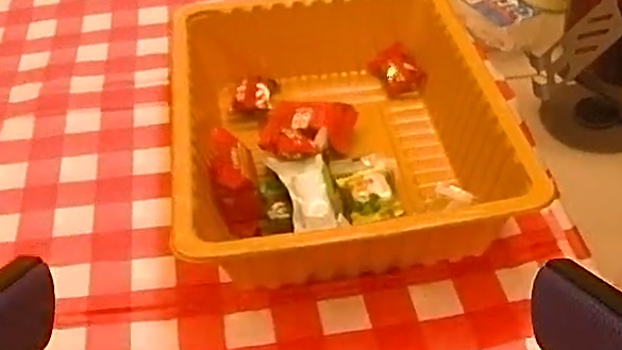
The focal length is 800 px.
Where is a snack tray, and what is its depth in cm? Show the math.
Location: (508, 143)
Opposite edges: (171, 151), (518, 119)
Apparent size = sqrt((518 - 171)^2 + (151 - 119)^2) = 348 px
True size: about 21.7 cm
Depth = focal length * true size / apparent size = 800 * 21.7 / 348 = 49.9 cm
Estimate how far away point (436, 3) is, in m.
0.615
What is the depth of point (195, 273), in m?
0.479
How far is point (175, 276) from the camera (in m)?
0.480
